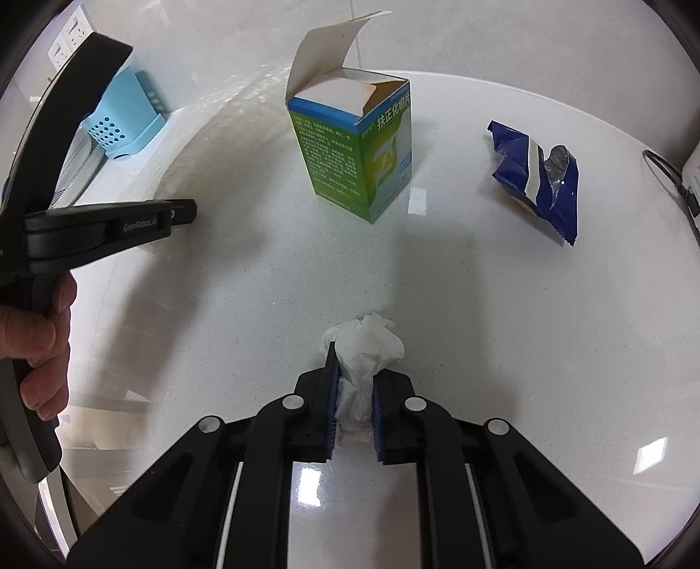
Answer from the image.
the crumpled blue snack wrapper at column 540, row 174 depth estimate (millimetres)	129
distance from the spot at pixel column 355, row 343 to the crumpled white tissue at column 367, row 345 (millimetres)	5
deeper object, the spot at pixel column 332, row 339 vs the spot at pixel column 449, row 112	spot at pixel column 449, row 112
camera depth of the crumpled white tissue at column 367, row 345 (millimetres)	102
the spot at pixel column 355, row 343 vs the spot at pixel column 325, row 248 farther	spot at pixel column 325, row 248
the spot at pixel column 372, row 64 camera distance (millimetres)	236
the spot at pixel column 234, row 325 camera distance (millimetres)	146
